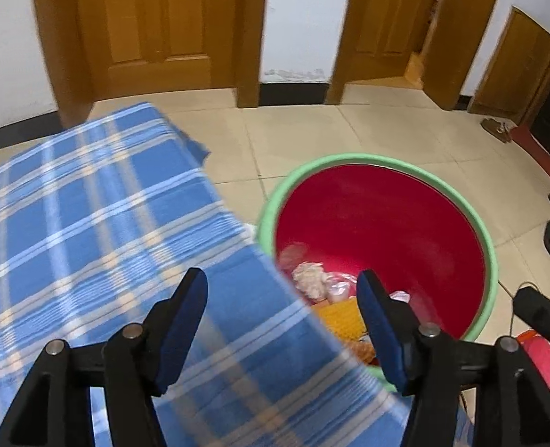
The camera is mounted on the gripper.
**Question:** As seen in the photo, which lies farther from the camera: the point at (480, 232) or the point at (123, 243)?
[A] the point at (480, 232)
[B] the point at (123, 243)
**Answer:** A

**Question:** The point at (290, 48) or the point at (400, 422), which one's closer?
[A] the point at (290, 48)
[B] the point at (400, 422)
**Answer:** B

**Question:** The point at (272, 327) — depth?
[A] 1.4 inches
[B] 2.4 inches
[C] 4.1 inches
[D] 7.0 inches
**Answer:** D

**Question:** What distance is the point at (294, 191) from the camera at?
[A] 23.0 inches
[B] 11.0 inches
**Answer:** B

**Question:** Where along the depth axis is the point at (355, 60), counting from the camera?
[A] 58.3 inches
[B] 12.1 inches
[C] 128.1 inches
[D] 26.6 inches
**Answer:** A

